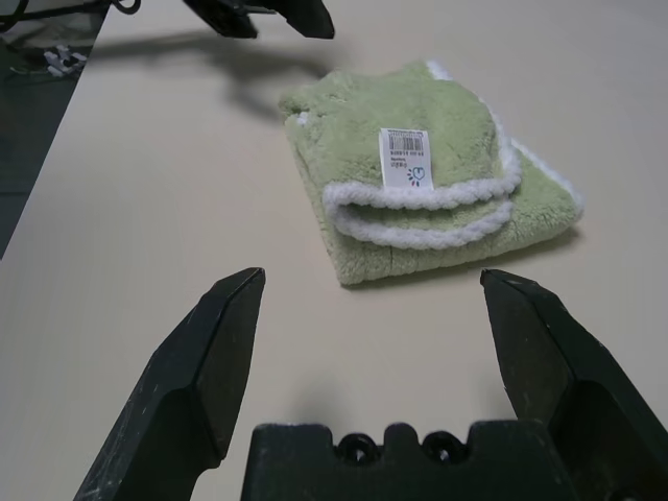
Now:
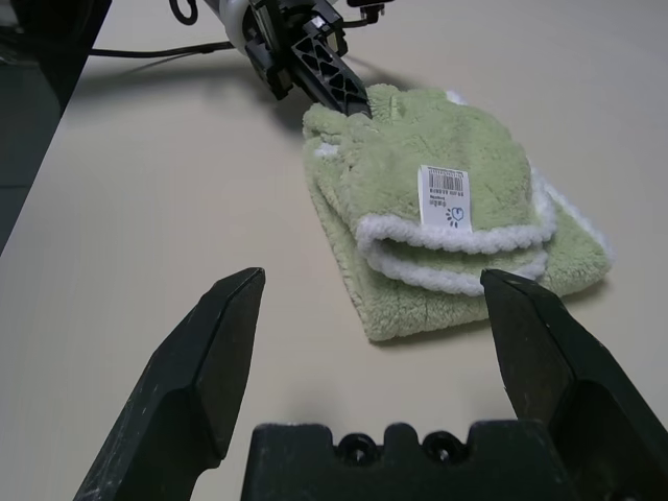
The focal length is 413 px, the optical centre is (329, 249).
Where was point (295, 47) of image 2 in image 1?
moved
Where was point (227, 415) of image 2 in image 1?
on the gripper
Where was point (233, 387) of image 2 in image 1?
on the gripper
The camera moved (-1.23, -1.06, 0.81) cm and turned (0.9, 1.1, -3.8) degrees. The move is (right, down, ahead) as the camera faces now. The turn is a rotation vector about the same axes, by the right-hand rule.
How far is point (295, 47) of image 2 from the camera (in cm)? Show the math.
Match in image 1: it moved, so can't triangulate
Depth by eye ~ 25.8 cm
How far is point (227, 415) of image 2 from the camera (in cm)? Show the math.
Match in image 1: it moves with the camera, so can't triangulate
Depth by eye ~ 9.2 cm
